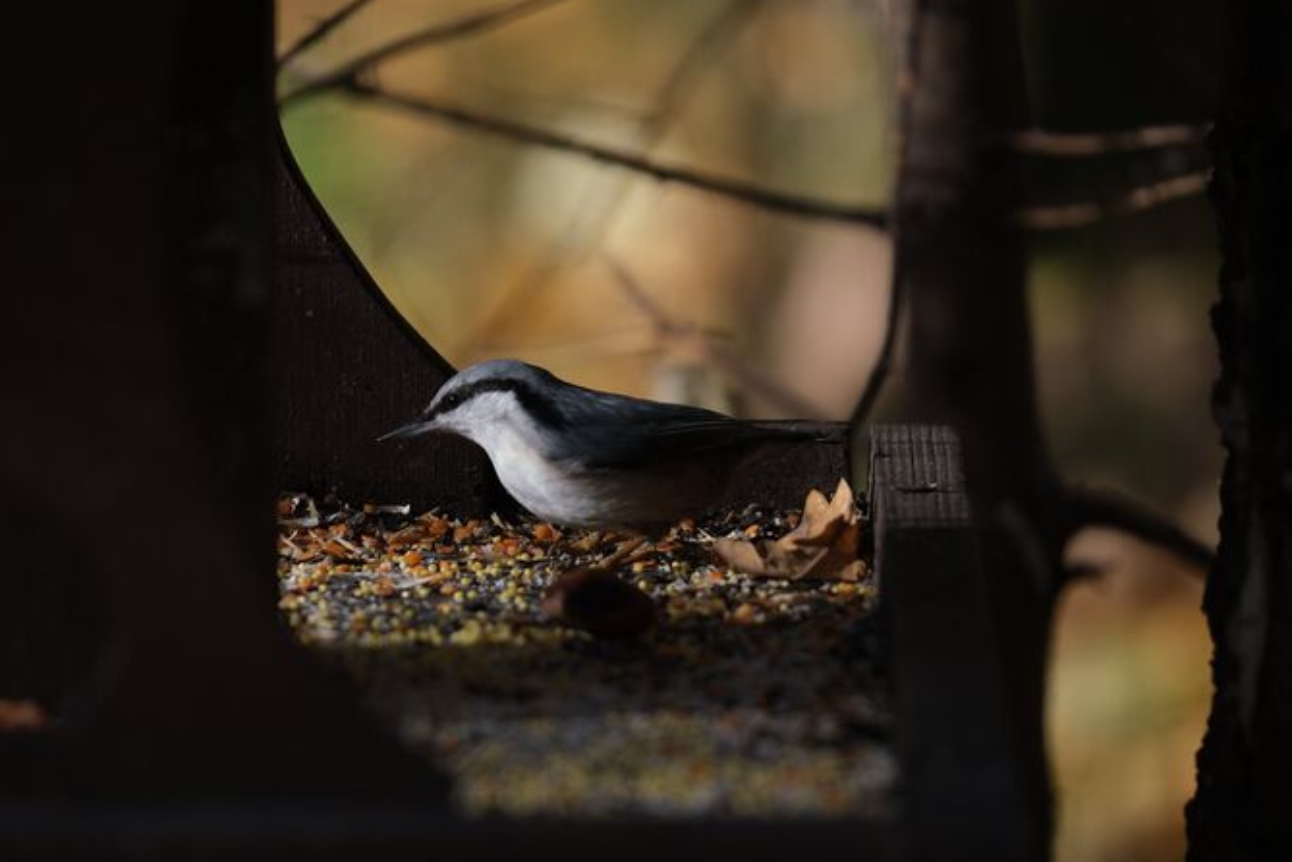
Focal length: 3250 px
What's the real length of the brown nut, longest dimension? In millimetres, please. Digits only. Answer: 28
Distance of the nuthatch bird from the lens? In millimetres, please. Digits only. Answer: 992
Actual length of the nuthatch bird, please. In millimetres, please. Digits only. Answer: 138
